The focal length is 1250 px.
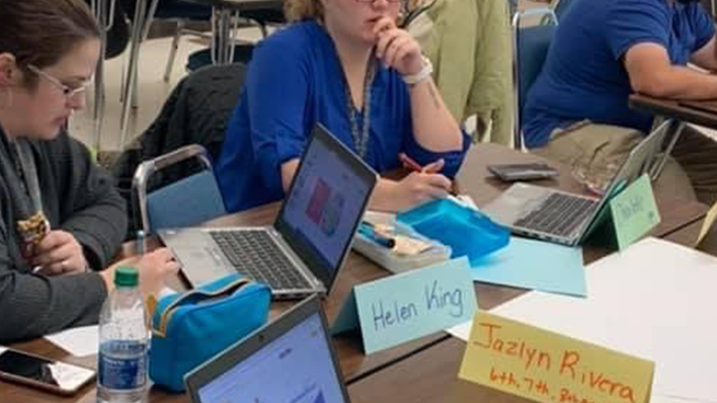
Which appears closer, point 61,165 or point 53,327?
point 53,327

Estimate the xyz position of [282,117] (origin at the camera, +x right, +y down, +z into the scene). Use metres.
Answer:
(-0.14, -0.16, 2.36)

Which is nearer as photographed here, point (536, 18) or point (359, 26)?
point (359, 26)

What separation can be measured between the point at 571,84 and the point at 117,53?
2094 millimetres

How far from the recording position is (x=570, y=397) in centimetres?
161

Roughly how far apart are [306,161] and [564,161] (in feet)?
4.62

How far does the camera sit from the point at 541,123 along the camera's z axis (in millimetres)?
3526

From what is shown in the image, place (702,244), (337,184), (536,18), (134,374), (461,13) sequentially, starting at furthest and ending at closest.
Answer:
(536,18) > (461,13) > (702,244) > (337,184) > (134,374)

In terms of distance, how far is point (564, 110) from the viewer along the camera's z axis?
3465 millimetres

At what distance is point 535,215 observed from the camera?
2279 millimetres

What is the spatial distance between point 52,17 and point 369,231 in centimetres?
61

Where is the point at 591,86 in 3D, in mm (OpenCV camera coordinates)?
(640, -315, 3427)

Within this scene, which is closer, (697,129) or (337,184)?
(337,184)

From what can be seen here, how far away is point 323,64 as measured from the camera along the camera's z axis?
2.43 meters

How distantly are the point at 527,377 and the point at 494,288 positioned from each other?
35 centimetres

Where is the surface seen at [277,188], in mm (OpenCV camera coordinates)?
(-152, -24, 2358)

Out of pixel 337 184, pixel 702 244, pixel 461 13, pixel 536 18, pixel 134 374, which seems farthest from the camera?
pixel 536 18

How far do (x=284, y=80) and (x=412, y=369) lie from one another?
2.80 ft

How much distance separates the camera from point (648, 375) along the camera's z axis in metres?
1.57

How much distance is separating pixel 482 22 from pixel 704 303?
156 cm

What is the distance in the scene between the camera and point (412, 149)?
2527mm

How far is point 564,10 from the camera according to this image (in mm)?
4036

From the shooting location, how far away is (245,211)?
2.22 m
